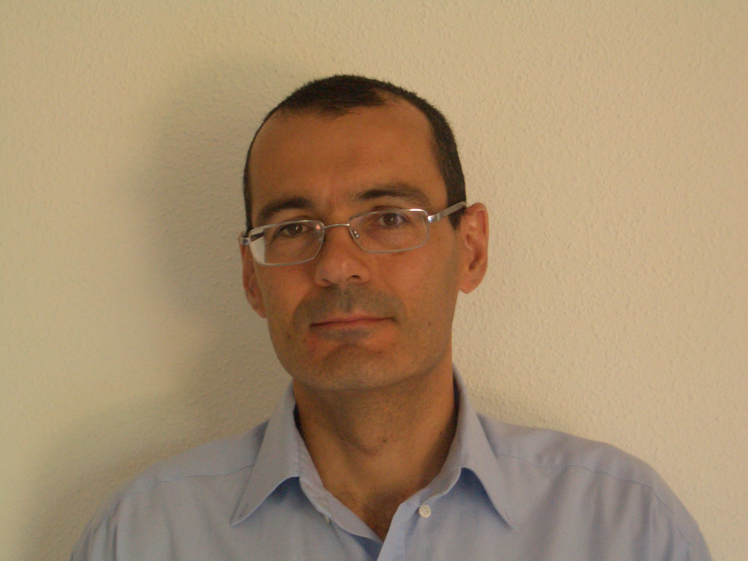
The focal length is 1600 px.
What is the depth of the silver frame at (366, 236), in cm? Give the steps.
Edges: (239, 235), (466, 207)
True size ≈ 16.3 cm
Size in the image = √((466 − 239)² + (235 − 207)²) = 229 px
Distance from the camera = focal length × true size / size in the image = 1600 × 16.3 / 229 = 113.9 cm
